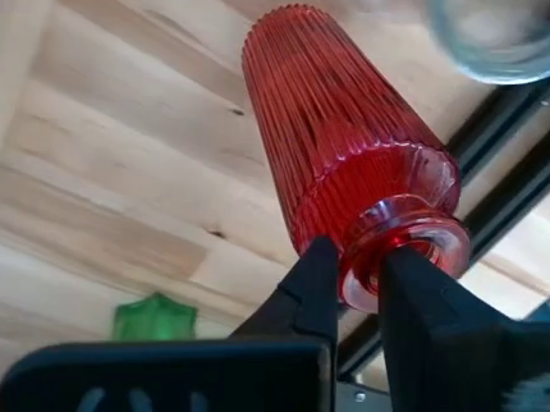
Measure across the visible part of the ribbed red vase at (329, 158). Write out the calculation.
Actual size ≈ 4.7 cm
Opposite edges: (274, 182), (421, 119)
Size in the image = √((421 - 274)² + (182 - 119)²) = 160 px
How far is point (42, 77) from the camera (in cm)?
21.6
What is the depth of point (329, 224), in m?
0.103
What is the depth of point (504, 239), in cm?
31.7
